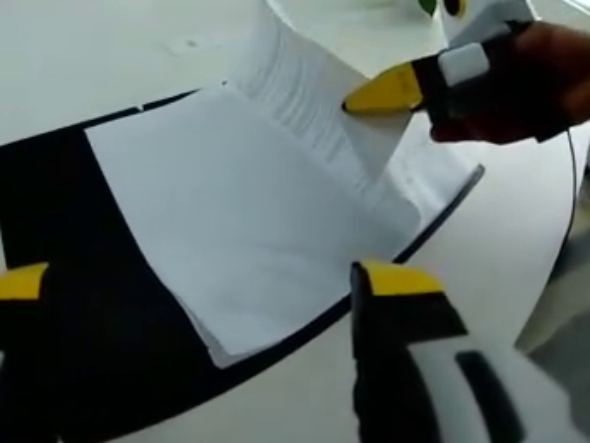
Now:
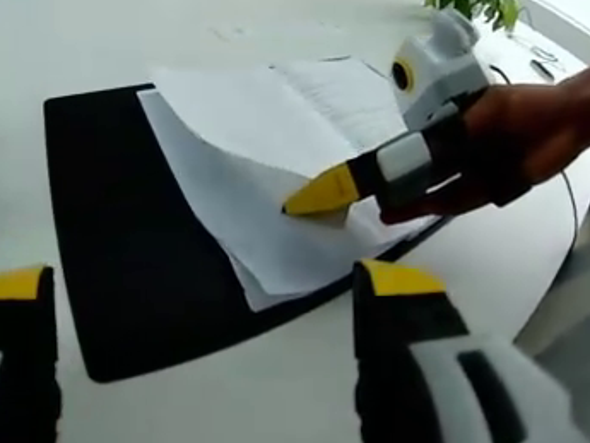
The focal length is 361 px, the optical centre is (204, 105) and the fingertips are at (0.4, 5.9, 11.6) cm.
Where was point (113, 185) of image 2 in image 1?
[65, 240]
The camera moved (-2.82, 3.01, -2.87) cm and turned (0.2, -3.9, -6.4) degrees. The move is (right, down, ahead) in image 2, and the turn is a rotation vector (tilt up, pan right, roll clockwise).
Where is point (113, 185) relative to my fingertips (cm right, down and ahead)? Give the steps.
Match in image 1: (65, 240)
Lens distortion: too large to triangulate
Depth by eye ≈ 30.4 cm
Right of the camera ≈ -8.0 cm
Down from the camera ≈ 7.0 cm
Offset = (right, down, depth) − fingertips = (-8.0, 7.0, 30.4) − (0.4, 5.9, 11.6) = (-8.4, 1.1, 18.8) cm
Between the fingers? no
